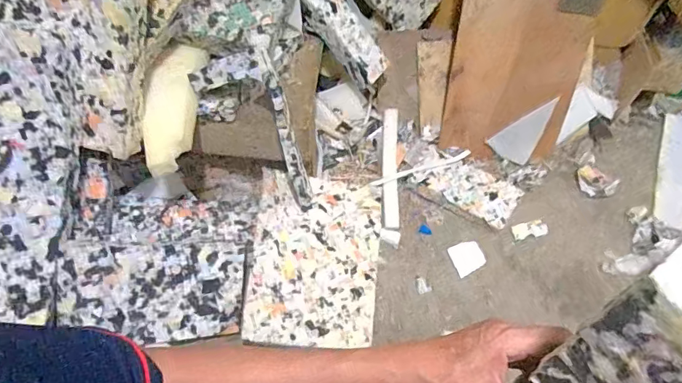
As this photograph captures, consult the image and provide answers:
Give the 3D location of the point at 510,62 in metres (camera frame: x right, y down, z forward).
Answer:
(0.334, -0.253, 0.902)

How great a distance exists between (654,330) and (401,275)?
2.155 ft

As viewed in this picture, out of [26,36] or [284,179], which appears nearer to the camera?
[26,36]

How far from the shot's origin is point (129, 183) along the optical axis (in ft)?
2.927

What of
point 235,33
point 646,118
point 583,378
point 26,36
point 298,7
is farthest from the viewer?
point 646,118

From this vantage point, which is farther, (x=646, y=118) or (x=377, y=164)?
(x=646, y=118)

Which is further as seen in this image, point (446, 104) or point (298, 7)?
point (446, 104)

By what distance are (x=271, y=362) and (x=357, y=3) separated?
31.97 inches

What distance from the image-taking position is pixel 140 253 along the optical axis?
2.288ft

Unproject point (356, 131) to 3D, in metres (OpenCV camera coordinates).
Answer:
(0.034, -0.130, 0.993)

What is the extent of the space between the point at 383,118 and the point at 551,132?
35.7 centimetres

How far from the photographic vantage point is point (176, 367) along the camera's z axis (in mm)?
365

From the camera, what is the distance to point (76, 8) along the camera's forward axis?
0.619 m

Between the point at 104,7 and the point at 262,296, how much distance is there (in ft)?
1.560

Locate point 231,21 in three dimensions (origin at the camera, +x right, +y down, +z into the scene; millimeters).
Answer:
(-171, -267, 724)

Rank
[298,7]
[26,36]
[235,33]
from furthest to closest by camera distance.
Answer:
[298,7], [235,33], [26,36]

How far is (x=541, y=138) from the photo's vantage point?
38.61 inches

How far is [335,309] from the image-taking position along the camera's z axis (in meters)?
0.770

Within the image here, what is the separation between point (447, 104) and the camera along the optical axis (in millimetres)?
967

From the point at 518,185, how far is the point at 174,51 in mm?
711

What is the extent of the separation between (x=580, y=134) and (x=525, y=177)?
0.610ft

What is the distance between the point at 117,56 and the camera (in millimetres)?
632

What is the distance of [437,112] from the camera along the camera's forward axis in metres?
0.984
